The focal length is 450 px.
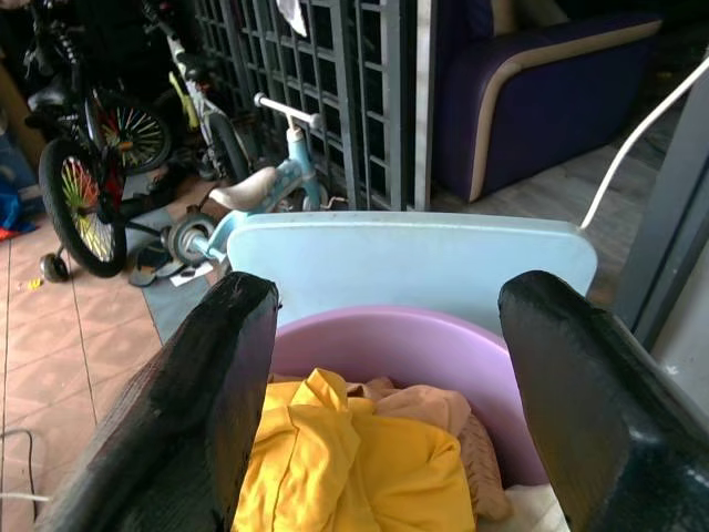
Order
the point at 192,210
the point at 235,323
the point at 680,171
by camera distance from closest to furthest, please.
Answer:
the point at 235,323 → the point at 680,171 → the point at 192,210

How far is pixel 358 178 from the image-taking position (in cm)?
134.7

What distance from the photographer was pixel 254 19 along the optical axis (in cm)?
153.1

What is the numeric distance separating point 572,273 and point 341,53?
36.85 inches

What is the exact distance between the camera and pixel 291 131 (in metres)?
1.317

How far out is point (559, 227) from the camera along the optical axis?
41.8cm

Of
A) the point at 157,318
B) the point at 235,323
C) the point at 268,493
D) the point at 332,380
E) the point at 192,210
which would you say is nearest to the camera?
the point at 235,323

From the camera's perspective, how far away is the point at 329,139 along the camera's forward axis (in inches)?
55.53

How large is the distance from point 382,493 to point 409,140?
1076 mm

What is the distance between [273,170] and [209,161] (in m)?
0.577

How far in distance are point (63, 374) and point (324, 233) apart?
3.327 feet

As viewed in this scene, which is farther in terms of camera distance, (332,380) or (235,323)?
(332,380)

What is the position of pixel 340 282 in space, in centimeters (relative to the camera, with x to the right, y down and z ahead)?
(-1.5, 2.2, 47.5)

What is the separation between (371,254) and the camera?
456 mm

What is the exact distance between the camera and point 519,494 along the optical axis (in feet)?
1.148

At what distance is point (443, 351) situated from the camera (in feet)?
1.364

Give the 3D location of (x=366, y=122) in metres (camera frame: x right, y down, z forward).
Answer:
(0.032, -0.385, 1.243)

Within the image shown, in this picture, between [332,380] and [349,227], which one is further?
[349,227]

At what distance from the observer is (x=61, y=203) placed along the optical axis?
1.155m

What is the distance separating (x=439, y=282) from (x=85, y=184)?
1.270 m

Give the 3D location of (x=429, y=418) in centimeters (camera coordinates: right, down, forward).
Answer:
(5.9, 12.4, 35.4)

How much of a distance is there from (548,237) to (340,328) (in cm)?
21.0
